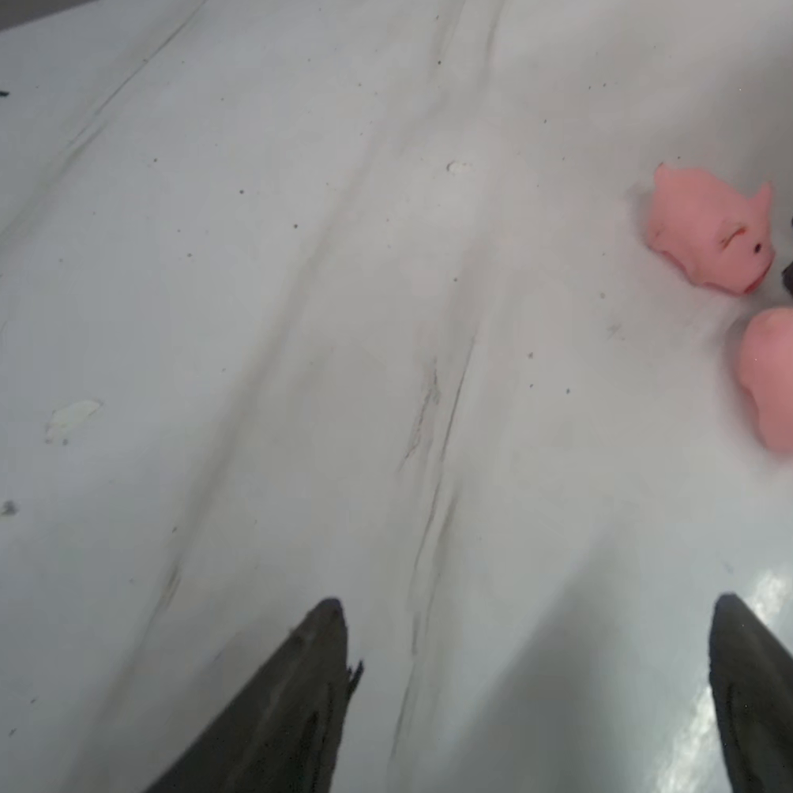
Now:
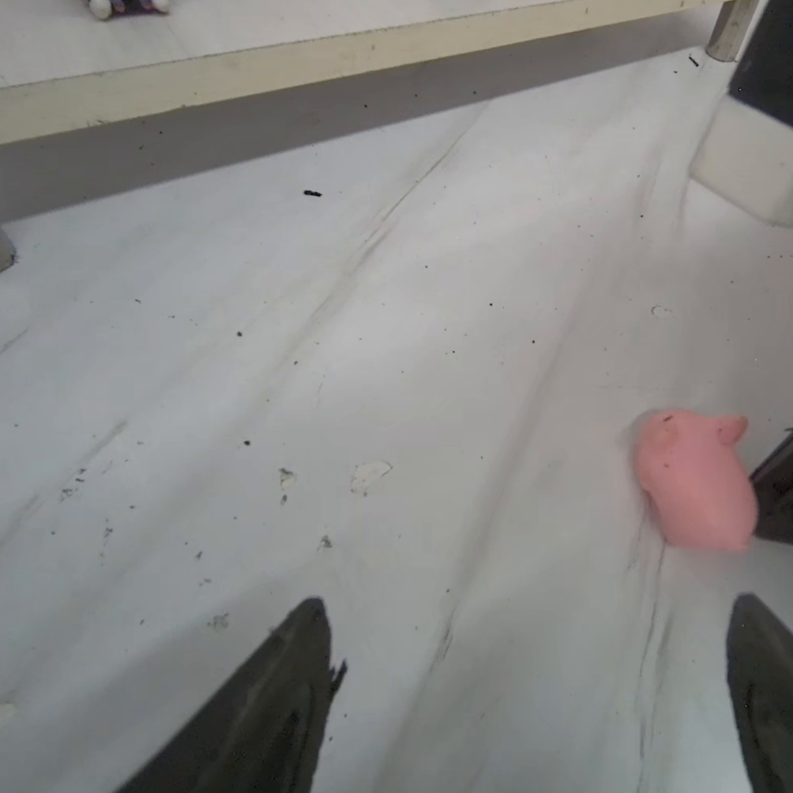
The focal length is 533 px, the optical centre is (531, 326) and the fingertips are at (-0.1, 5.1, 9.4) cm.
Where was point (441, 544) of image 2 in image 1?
[168, 479]
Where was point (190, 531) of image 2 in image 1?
out of view
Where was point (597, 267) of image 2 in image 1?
[382, 128]
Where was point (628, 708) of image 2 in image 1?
[400, 603]
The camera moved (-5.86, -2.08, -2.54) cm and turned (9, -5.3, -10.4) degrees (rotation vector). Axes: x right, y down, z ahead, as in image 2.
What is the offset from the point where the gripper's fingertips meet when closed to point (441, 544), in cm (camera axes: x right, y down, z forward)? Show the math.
In image 1: (168, 479)
Lens distortion: small
Corrected for the turn = (168, 479) rotated by (-9, 5.3, 10.4) degrees = (193, 497)
Shift in x = 193 − 441 = -248 px
Pixels from centre = 193 − 531 = -338 px
Depth = (focal length × move right − pixels from centre × move ahead) / shift = (533 × (-5.86) − (-338) × (-2.54)) / (-248) = (-3123.38 − 858.52) / (-248) = -3981.9 / (-248) = 16.1 cm
Right of the camera ≈ -2.7 cm
Down from the camera ≈ 6.1 cm
From the fingertips = (right, down, depth) − fingertips = (-2.7, 6.1, 16.1) − (-0.1, 5.1, 9.4) = (-2.6, 1.0, 6.7) cm
Between the fingers? no
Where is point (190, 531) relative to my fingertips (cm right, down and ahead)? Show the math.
In image 1: out of view, so can't triangulate
Estimated depth ≈ 15.2 cm
Right of the camera ≈ -9.7 cm
Down from the camera ≈ 5.5 cm
From the fingertips = (right, down, depth) − fingertips = (-9.7, 5.5, 15.2) − (-0.1, 5.1, 9.4) = (-9.6, 0.4, 5.8) cm
Between the fingers? no
